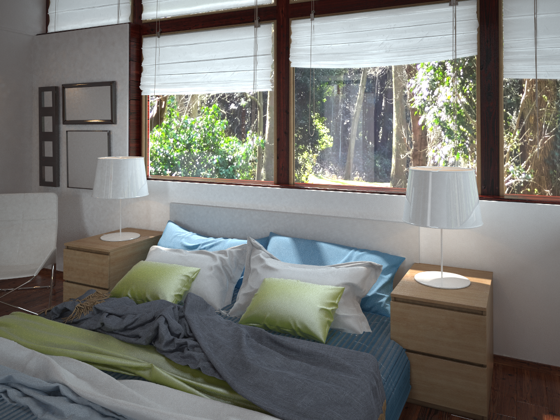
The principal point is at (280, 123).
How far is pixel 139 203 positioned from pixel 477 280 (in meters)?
2.57

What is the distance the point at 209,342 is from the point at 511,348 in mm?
1747

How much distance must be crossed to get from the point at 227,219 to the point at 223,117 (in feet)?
2.54

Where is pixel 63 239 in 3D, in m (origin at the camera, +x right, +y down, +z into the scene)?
(-1.93, 1.04, 4.25)

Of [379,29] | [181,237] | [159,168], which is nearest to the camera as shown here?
[379,29]

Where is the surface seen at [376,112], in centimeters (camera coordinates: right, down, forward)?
(63, -7, 314)

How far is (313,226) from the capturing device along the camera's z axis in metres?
3.14

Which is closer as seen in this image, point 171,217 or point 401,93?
point 401,93

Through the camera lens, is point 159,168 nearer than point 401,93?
No

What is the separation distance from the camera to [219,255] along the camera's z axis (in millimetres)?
2936

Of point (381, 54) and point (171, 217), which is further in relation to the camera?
point (171, 217)

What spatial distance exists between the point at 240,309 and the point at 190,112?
173 cm

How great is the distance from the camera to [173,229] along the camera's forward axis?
343cm

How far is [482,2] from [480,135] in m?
0.80

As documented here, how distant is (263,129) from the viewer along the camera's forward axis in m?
3.51

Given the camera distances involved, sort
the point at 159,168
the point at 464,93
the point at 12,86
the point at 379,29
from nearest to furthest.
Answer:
the point at 464,93, the point at 379,29, the point at 159,168, the point at 12,86

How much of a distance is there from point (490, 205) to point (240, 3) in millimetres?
2203

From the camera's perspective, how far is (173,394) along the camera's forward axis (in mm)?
1716

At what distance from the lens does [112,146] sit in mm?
3998

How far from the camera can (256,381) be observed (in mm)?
1665

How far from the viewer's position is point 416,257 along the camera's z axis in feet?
9.31

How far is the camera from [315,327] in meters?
2.24

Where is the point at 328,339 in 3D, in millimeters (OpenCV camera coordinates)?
(232, 1038, 2288)
